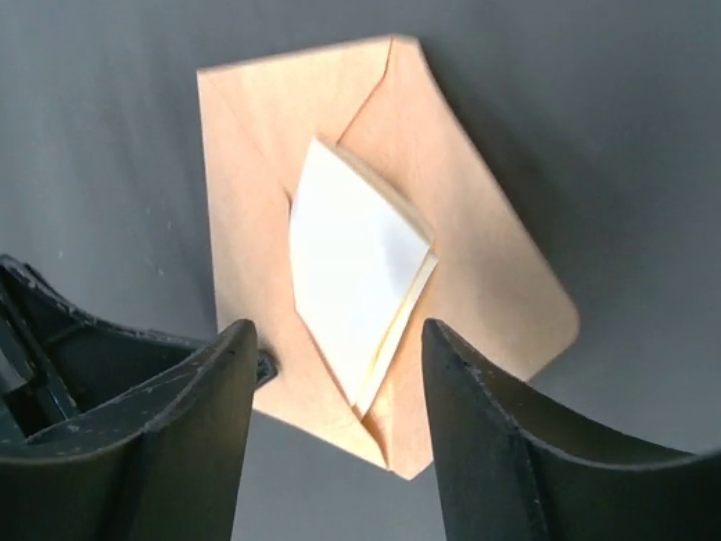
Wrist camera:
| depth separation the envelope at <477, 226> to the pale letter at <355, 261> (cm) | 3 |
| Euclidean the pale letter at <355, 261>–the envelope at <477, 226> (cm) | 5 |
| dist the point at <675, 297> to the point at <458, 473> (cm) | 9 |
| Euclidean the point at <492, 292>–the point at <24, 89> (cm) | 39 |
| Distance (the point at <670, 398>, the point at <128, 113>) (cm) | 30 |
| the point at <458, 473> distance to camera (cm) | 10 |
